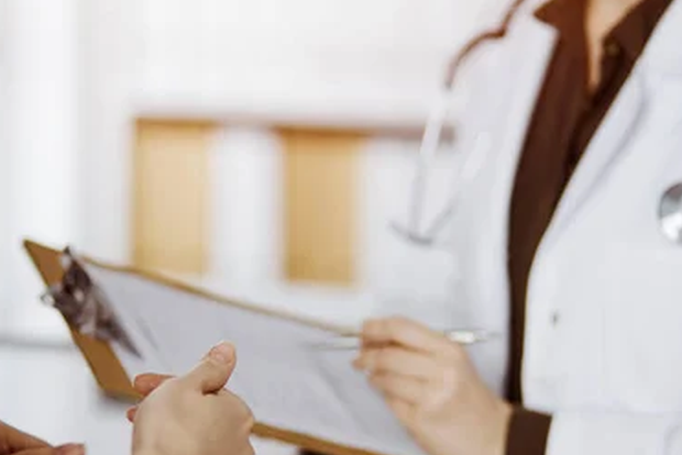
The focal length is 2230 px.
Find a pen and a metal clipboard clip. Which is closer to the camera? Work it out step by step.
Pen: at (450, 334), depth ≈ 155.0 cm
Metal clipboard clip: at (85, 305), depth ≈ 138.4 cm
Depths: 138.4 < 155.0
Closer to the camera: metal clipboard clip
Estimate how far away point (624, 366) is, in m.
1.475
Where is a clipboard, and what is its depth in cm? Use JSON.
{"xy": [123, 384], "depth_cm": 131.9}
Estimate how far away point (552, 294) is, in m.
1.514
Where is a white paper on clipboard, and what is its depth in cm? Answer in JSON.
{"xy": [259, 367], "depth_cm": 141.8}
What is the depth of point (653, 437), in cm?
142.3
